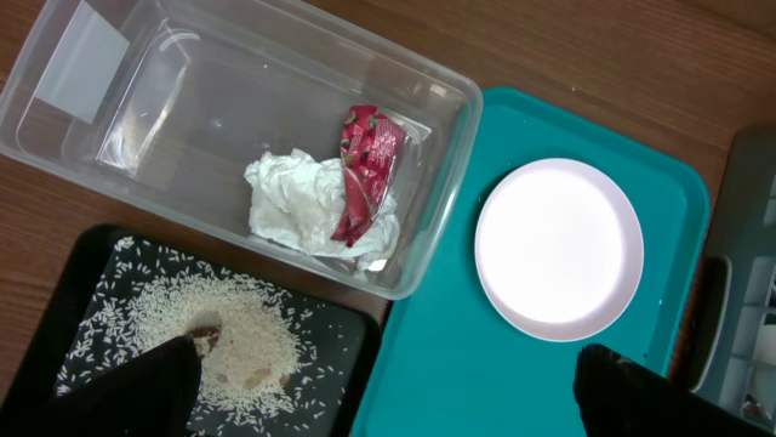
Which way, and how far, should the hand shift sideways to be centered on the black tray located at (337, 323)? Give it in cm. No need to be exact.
5 centimeters to the left, more or less.
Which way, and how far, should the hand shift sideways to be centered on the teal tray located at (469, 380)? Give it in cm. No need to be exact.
8 centimeters to the right, more or less.
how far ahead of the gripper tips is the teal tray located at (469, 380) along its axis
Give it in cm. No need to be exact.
About 22 centimeters.
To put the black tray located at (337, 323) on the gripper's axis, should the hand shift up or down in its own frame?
The gripper should go down.
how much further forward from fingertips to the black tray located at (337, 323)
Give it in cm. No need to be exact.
23 centimeters forward.
